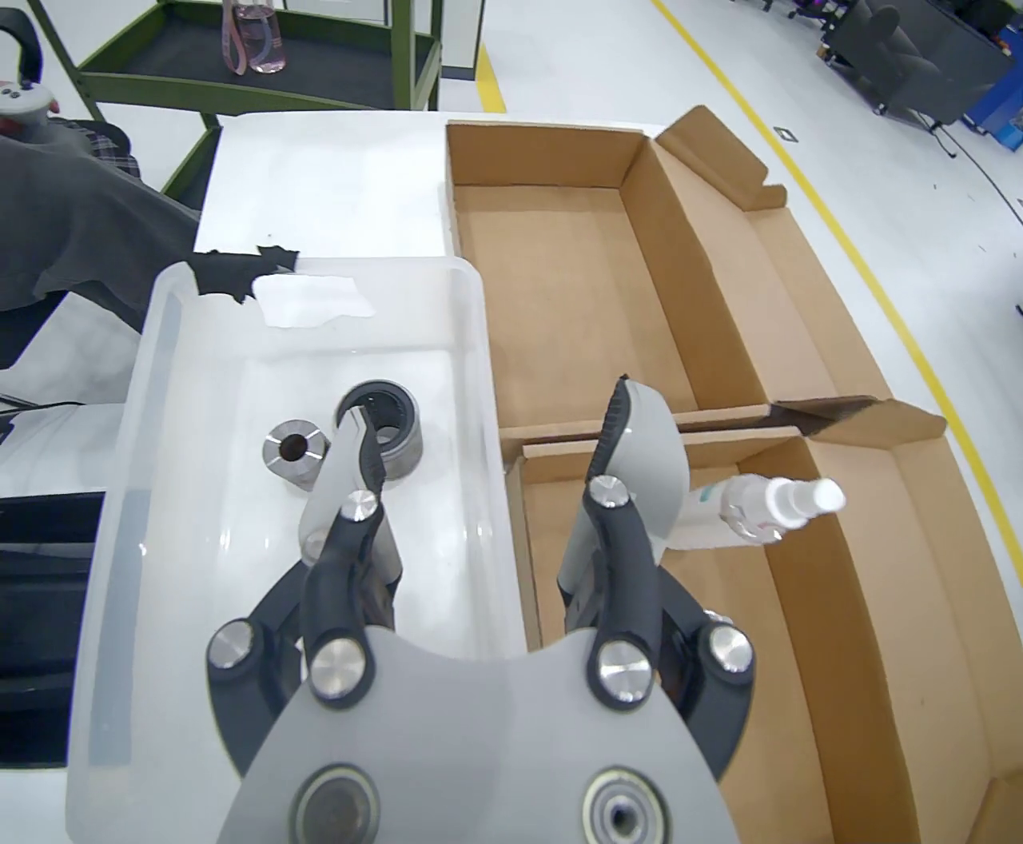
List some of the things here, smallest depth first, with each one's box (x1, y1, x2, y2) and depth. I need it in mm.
white spray bottle: [667, 475, 846, 550]; 208 mm
black tape: [185, 246, 299, 304]; 232 mm
clear plastic bin: [67, 258, 525, 844]; 254 mm
cardboard box: [448, 107, 890, 432]; 374 mm
pink water bottle: [229, 0, 286, 74]; 678 mm
green metal cart: [27, 0, 444, 207]; 716 mm

